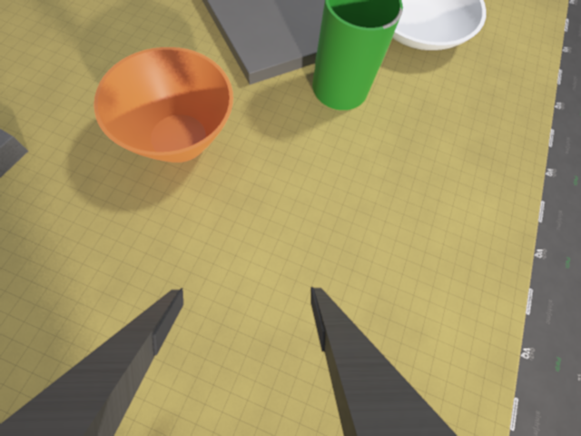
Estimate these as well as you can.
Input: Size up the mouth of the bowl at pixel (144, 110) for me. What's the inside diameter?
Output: approximately 88 mm
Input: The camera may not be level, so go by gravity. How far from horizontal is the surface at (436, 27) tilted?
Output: approximately 0°
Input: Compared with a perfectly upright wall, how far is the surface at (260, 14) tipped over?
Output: approximately 90°
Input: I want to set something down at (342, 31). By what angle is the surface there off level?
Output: approximately 89°
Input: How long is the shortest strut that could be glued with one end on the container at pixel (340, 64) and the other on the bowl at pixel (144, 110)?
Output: approximately 75 mm
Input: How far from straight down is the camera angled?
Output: approximately 23°
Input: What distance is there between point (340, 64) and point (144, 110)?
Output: approximately 154 mm
